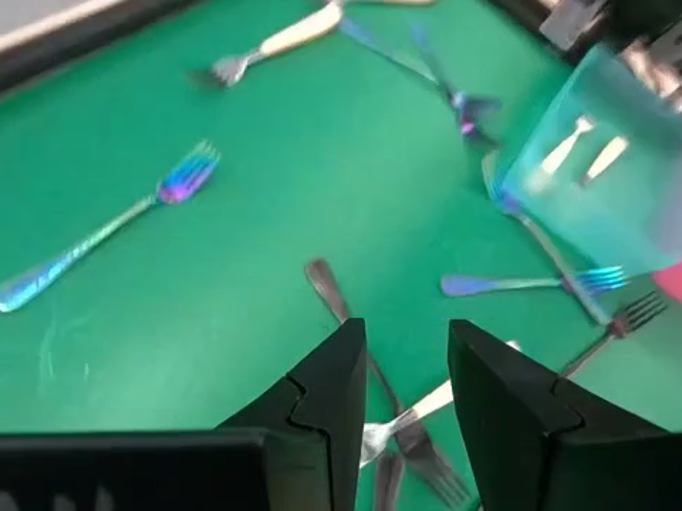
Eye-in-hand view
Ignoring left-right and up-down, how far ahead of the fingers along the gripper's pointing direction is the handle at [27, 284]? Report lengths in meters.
Roughly 0.176 m ahead of the tips.

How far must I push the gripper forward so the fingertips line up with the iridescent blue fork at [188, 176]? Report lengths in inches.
10.6 in more.

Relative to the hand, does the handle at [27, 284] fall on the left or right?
Looks like left.

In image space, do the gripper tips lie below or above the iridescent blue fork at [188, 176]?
In the picture, the gripper tips are below the iridescent blue fork at [188, 176].

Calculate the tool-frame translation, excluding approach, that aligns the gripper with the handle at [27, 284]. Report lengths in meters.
The gripper should go 0.231 m left and 0.061 m down.

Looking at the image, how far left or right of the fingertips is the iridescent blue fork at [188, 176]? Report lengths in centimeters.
About 15.3 cm left, I think.

